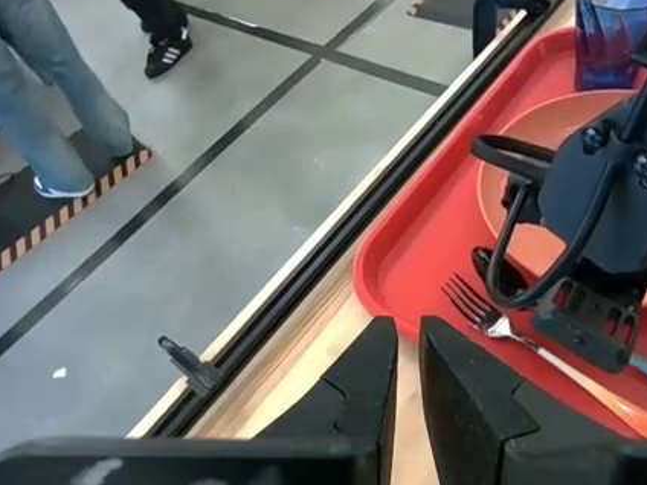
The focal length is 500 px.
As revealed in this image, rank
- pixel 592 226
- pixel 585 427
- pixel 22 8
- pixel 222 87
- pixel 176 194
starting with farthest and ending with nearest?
pixel 222 87 > pixel 176 194 > pixel 22 8 > pixel 592 226 > pixel 585 427

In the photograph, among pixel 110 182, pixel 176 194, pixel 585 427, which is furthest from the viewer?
pixel 110 182

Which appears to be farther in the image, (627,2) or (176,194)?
(176,194)

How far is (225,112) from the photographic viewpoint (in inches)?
89.35

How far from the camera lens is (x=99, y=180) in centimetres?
217.5

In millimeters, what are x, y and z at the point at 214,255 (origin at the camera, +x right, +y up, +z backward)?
(-369, -45, -1732)

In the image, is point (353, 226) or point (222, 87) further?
point (222, 87)

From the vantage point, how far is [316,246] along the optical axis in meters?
0.495

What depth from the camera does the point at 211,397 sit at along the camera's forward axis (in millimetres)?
440

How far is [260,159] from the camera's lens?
1.994m

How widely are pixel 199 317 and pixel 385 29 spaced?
162.0cm

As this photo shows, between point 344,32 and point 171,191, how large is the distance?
115.6cm

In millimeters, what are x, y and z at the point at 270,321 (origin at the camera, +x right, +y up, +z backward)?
(-48, -73, -463)

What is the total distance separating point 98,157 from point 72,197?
20.7 centimetres

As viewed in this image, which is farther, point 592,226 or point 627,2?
point 627,2

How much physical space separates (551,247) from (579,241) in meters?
0.216

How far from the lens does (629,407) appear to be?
340 mm

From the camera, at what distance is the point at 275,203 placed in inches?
71.24

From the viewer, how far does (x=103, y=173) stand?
86.30 inches

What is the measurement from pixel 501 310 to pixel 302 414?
15.30 inches

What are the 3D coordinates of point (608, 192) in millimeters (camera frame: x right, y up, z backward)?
(126, 22, -209)

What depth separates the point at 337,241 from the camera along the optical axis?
495mm

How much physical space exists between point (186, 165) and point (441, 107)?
1.686 meters
